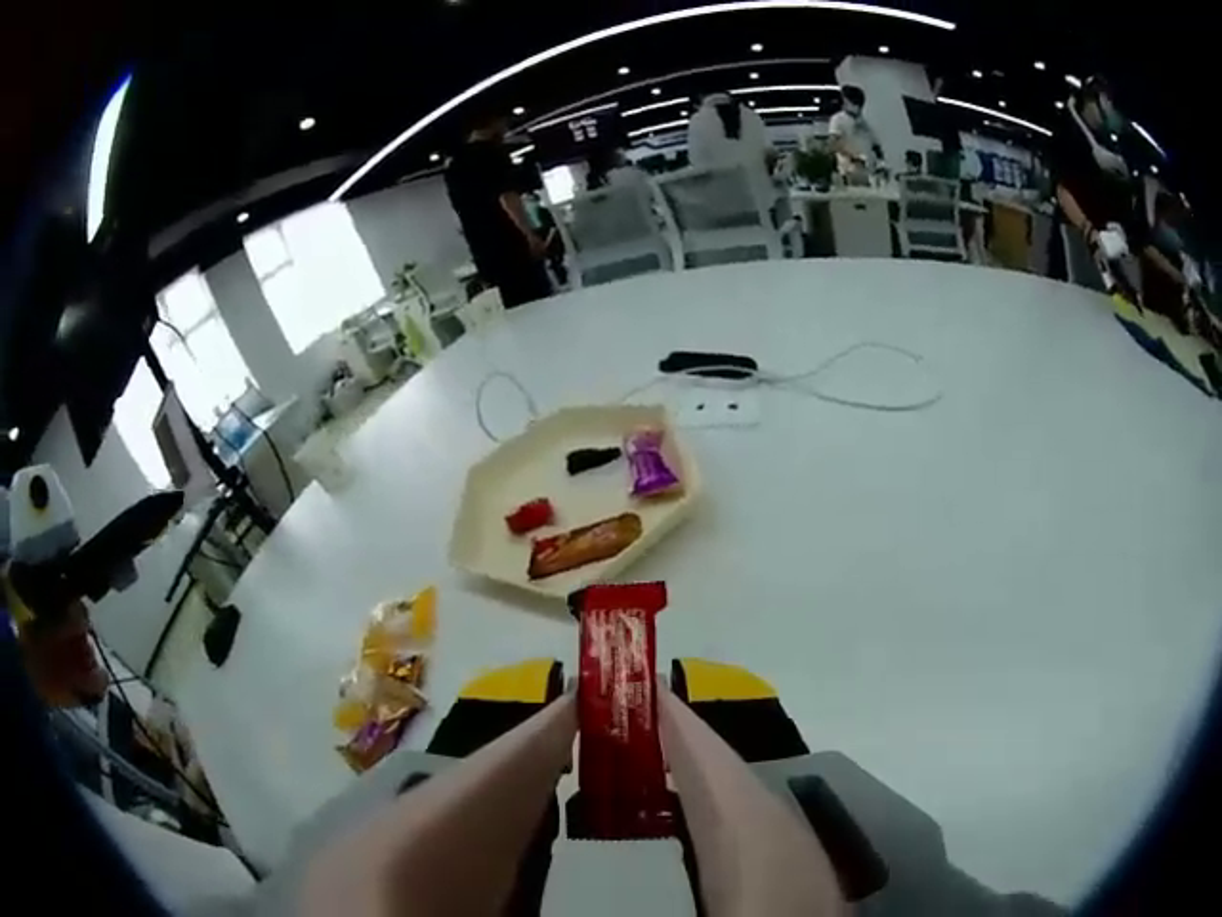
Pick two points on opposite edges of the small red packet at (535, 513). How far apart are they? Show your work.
Physical span ~ 3.9 cm
Edges: (509, 525), (553, 506)
Apparent span = sqrt((553 - 509)**2 + (525 - 506)**2) = 48 px
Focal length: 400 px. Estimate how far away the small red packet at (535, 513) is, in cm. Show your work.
Depth = focal length * physical span / apparent span = 400 * 3.9 / 48 = 32.5 cm
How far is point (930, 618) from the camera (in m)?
0.168
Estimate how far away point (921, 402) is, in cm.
29.8
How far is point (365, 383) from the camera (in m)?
3.900
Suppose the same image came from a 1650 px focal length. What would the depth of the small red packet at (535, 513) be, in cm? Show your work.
Depth = focal length * physical span / apparent span = 1650 * 3.9 / 48 = 134.1 cm
